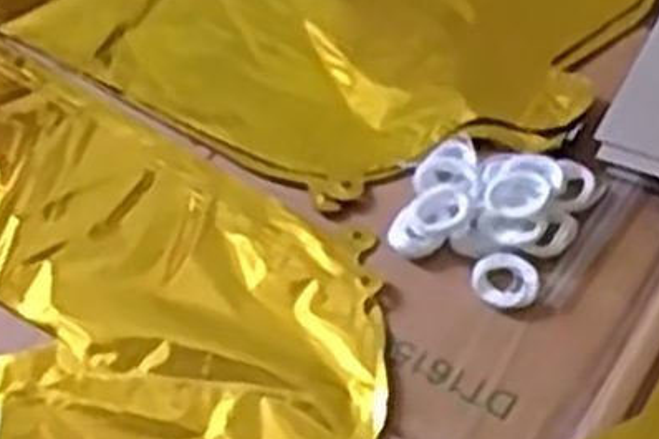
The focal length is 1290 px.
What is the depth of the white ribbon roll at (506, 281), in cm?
53.6
